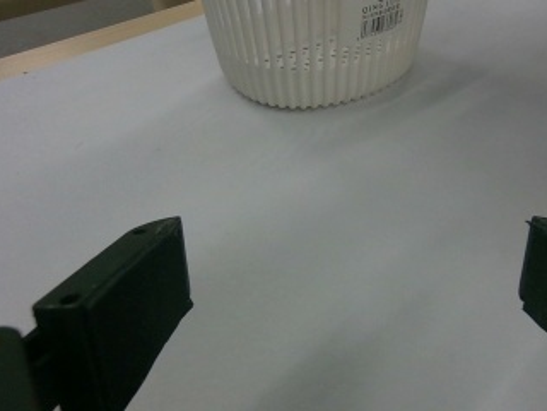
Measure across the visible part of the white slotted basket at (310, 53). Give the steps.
Actual size ~ 13.4 cm
Opposite edges: (217, 53), (414, 53)
Apparent size = 414 - 217 = 197 px
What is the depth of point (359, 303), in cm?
16.2
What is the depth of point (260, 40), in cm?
22.1
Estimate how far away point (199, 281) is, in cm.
17.0
